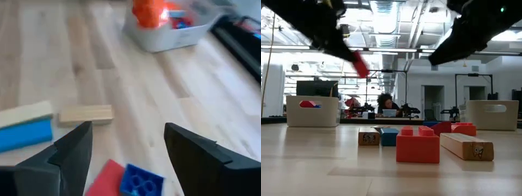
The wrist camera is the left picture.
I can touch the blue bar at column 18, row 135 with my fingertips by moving 12.8 cm left, 6.3 cm down and 9.1 cm forward.
